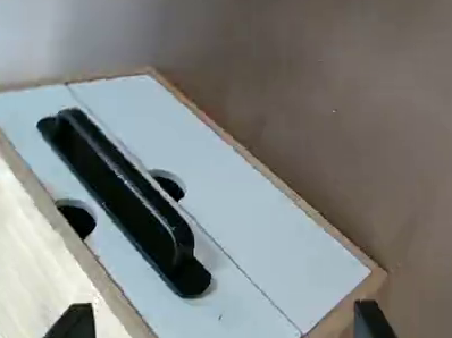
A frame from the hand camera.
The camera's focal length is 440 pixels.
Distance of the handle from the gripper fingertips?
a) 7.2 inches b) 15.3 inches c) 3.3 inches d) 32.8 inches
a)
